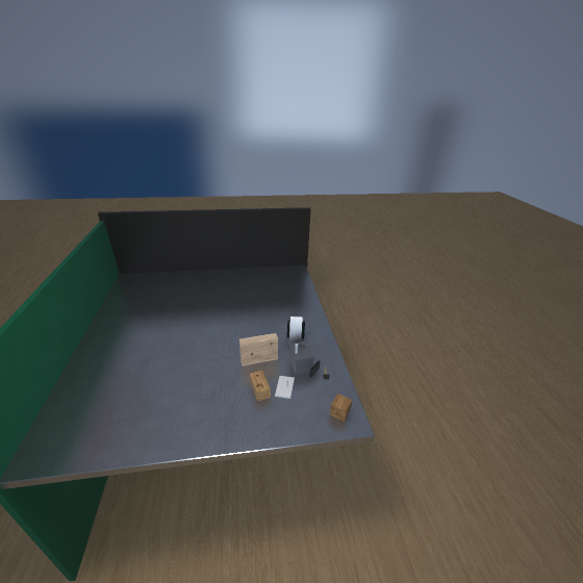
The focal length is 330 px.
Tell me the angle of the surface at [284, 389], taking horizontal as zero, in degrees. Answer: 2
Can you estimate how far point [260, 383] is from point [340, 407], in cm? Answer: 28
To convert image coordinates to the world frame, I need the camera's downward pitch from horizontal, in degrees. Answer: 32
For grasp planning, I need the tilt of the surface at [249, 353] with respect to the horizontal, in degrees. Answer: 90
